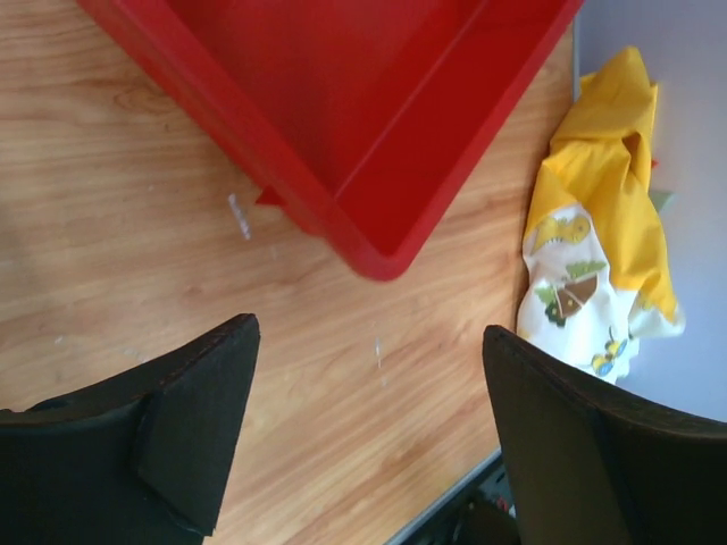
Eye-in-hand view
Distance between the surface at 347,450 and the surface at 261,73 please
(A) 9.3 cm
(B) 15.5 cm
(C) 25.9 cm
(D) 5.5 cm
Answer: (C) 25.9 cm
Distance between the tray located at 341,114 and the surface at 410,141 please
(A) 4.7 cm
(B) 7.7 cm
Answer: (A) 4.7 cm
Distance between the surface at 1,200 and the surface at 328,269 please
(A) 17.0 cm
(B) 9.4 cm
Answer: (A) 17.0 cm
Distance between the surface at 243,183 and the surface at 250,65 please
(A) 1.6 cm
(B) 2.5 cm
(C) 4.0 cm
(D) 6.3 cm
Answer: (D) 6.3 cm
Which is the more distant of the tray located at 341,114 and the surface at 347,450?
(A) the surface at 347,450
(B) the tray located at 341,114
Answer: (A) the surface at 347,450
Need depth of the surface at 243,183 from the camera.
(A) 9.1 cm
(B) 15.0 cm
(C) 24.7 cm
(D) 5.5 cm
Answer: (C) 24.7 cm
Can you tell how much farther the camera is from the surface at 410,141 than from the surface at 261,73?
(A) 2.2 cm
(B) 3.8 cm
Answer: (B) 3.8 cm
